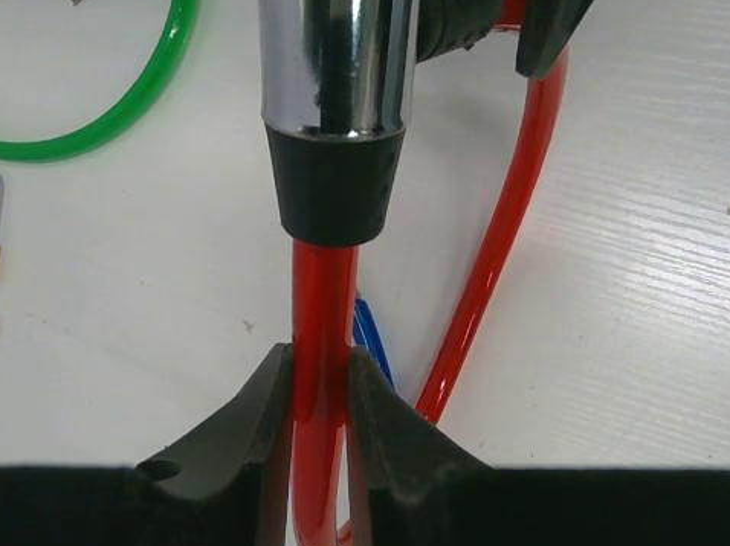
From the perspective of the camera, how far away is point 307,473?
5.78 inches

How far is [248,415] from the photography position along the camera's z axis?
9.5 cm

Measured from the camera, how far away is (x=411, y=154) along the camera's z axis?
29.0 centimetres

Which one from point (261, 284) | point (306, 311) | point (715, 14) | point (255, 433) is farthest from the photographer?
point (261, 284)

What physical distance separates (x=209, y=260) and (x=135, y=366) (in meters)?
0.08

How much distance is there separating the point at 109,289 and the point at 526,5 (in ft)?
0.97

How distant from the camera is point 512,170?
0.874 ft

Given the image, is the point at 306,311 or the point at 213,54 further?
the point at 213,54

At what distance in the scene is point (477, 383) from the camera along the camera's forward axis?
0.923 feet

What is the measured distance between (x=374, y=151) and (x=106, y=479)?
7.0 cm

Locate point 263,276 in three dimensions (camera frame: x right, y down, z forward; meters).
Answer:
(-0.055, 0.002, 0.316)

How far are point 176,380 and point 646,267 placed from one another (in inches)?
9.79

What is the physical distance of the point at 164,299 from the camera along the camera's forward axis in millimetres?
336

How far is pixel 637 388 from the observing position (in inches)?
10.25

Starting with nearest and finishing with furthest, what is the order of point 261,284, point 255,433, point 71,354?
point 255,433 < point 261,284 < point 71,354

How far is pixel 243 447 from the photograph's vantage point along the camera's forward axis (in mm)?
82

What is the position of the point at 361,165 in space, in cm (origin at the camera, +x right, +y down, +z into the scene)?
(-0.1, -1.7, 9.4)

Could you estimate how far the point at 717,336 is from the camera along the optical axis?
251 mm

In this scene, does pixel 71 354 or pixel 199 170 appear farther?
pixel 71 354

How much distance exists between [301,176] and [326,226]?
0.034 feet

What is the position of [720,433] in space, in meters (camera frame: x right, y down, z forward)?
(0.147, 0.067, 0.251)

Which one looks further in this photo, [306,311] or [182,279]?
[182,279]

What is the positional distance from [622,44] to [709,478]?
26.7cm
